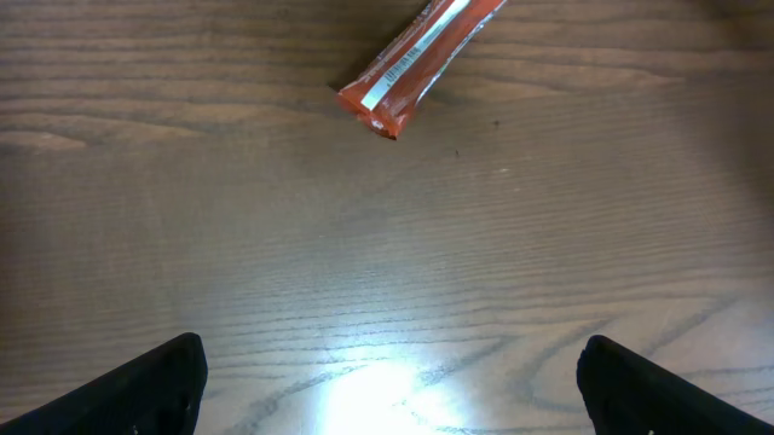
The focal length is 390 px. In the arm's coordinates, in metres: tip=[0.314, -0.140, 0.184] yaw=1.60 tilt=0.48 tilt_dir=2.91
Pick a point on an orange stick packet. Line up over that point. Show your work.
Orange stick packet: at (419, 61)
Where the gripper would land: (353, 267)
Offset right in the picture ~ 0.041 m
Offset up in the picture ~ 0.142 m
Picture right, in the arm's axes = (cos(yaw), sin(yaw)) = (cos(1.60), sin(1.60)) = (-0.029, 1.000)
Picture up, in the arm's axes = (-sin(yaw), cos(yaw)) = (-1.000, -0.029)
Move = offset right * picture right + offset up * picture up = 0.041 * (-0.029, 1.000) + 0.142 * (-1.000, -0.029) = (-0.143, 0.037) m
New position = tip + move = (0.314, -0.140) + (-0.143, 0.037) = (0.171, -0.103) m
Length of the move = sqrt((-0.143)**2 + 0.037**2) = 0.148 m
Lined up before the move (within 0.02 m)? 0.148 >= 0.02, so no
